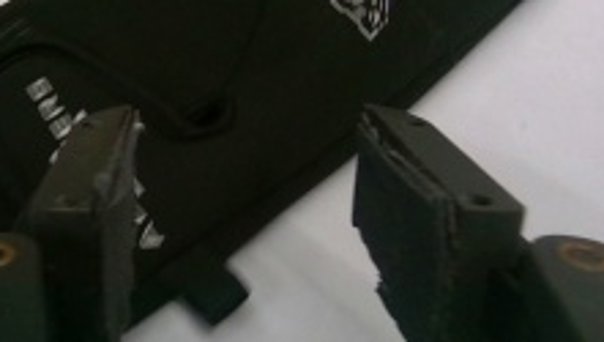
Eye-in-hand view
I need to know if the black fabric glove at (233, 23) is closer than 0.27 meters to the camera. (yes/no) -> yes
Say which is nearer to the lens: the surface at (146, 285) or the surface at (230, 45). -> the surface at (146, 285)
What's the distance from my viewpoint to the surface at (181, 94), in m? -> 0.146 meters
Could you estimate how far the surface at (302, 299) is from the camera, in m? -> 0.143 meters
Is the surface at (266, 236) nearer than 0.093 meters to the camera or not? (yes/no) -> no
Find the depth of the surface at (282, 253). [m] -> 0.147 meters
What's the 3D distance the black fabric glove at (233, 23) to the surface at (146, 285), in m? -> 0.071 meters
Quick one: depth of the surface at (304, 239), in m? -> 0.149 meters
